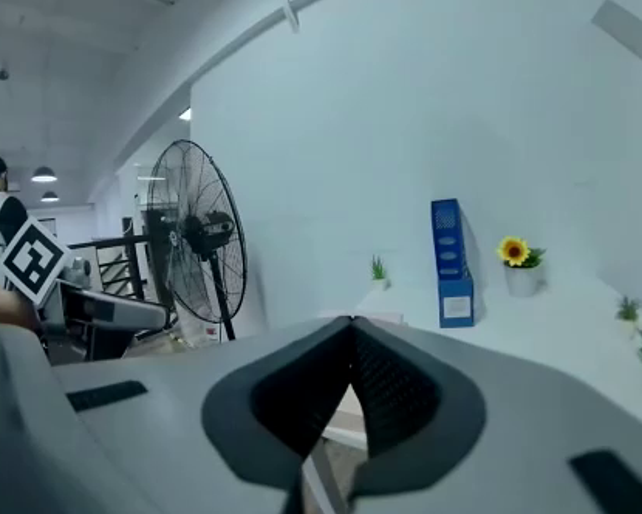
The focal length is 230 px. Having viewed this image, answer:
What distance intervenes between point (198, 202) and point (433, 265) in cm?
99.0

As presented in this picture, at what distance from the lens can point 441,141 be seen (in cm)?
63.9

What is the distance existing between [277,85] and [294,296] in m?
1.040

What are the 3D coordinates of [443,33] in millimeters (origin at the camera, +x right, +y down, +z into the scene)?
(416, -764, 508)

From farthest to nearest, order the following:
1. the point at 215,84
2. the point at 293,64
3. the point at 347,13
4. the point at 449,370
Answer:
1. the point at 215,84
2. the point at 293,64
3. the point at 347,13
4. the point at 449,370

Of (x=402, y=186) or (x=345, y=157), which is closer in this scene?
(x=402, y=186)

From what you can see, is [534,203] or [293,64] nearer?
[534,203]

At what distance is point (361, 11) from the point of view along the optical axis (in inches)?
24.73

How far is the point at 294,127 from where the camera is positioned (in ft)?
3.100

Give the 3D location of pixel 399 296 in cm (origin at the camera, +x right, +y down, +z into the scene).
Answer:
(26.6, 14.1, 78.1)

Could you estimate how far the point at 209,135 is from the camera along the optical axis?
1.317m

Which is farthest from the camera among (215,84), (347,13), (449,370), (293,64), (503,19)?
(215,84)

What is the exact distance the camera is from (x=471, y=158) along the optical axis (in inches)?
23.77

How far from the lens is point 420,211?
74.3cm

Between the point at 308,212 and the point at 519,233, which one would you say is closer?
the point at 519,233

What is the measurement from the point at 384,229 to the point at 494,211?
15.16 inches

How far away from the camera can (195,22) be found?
45.95 inches

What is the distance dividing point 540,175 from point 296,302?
1.128 metres

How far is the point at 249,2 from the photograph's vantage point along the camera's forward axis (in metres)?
0.852

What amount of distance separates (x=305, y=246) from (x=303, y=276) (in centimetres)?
14.2

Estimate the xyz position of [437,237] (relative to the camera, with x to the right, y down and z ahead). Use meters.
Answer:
(0.376, -0.053, 0.704)

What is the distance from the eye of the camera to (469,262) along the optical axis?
0.692m

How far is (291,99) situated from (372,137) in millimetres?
458
